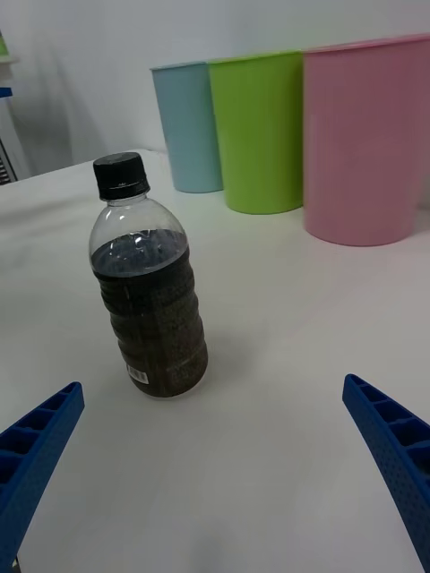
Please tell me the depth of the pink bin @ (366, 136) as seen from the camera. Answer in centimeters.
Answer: Looks like 38.4 cm.
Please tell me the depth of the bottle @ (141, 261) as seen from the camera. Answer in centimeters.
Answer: Looks like 22.0 cm.
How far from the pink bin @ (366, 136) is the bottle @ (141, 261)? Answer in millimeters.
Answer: Estimated: 309 mm.
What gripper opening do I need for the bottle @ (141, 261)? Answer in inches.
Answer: About 2.4 in across.
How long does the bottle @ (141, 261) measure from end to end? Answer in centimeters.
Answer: That's around 18.4 cm.
